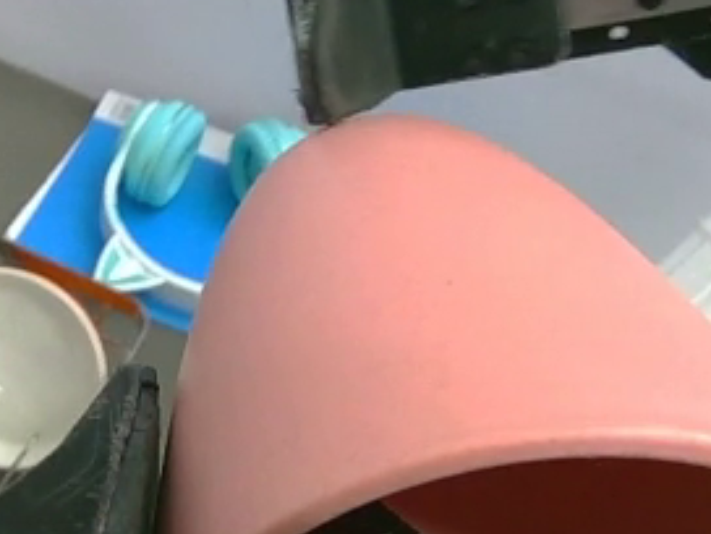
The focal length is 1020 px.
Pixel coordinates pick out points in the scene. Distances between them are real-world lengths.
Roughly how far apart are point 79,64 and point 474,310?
35.25 inches

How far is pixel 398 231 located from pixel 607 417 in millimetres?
46

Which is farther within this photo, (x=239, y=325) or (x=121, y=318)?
(x=121, y=318)

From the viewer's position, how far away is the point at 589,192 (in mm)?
920

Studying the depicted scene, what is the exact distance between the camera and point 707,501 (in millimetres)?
134

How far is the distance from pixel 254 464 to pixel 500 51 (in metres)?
0.164

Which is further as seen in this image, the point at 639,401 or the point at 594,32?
the point at 594,32

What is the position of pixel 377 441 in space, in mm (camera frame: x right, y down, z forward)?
(2, 14, 86)

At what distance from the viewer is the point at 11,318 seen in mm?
558

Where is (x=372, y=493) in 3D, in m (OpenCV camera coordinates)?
(0.001, 0.018, 0.083)

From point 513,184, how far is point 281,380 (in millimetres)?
53

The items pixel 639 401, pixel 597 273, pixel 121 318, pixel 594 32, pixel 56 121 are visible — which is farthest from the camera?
pixel 56 121

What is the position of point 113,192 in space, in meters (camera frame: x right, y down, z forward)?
(-0.185, -0.057, 0.763)

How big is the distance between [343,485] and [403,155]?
0.078 m

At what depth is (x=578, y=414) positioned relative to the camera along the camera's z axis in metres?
0.085

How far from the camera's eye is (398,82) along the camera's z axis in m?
0.238

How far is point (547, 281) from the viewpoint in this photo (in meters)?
0.111

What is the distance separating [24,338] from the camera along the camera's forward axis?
563 mm

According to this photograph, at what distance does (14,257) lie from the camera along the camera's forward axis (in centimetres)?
57.1

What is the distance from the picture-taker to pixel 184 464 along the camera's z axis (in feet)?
0.347

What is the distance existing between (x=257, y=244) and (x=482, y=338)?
5.2cm

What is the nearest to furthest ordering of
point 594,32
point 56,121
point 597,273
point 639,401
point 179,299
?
point 639,401, point 597,273, point 594,32, point 179,299, point 56,121

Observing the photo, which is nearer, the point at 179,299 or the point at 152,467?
the point at 152,467
